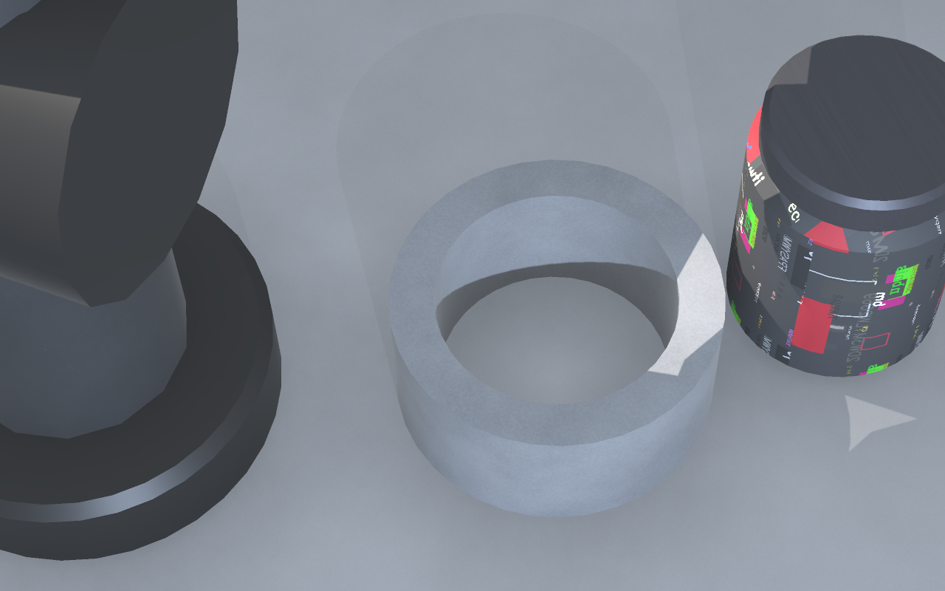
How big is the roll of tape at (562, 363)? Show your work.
Physical size ≈ 11.4 cm
Opposite edges: (544, 160), (576, 514)
Apparent size = √((576 - 544)² + (514 - 160)²) = 355 px
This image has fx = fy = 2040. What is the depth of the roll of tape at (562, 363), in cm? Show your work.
Depth = focal length · physical size / apparent size = 2040 · 11.4 / 355 = 65.5 cm
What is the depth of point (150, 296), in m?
0.597
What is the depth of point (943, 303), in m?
0.684
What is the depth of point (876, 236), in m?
0.599
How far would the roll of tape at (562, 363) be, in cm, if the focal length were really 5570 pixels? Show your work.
Depth = focal length · physical size / apparent size = 5570 · 11.4 / 355 = 178.9 cm
